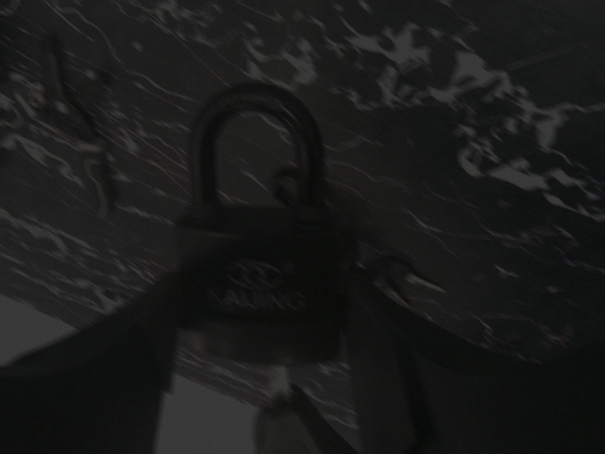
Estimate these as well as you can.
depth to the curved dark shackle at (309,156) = 12.0 cm.
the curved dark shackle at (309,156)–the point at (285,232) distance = 2.4 cm.
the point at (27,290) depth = 57.3 cm.
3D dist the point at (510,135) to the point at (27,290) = 63.9 cm.
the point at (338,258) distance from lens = 13.2 cm.
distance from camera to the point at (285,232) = 12.7 cm.
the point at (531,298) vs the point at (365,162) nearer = The point at (365,162).
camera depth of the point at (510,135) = 22.3 cm.
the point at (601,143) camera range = 21.5 cm.
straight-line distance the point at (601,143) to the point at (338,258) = 16.8 cm.
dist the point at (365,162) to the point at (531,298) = 16.4 cm.
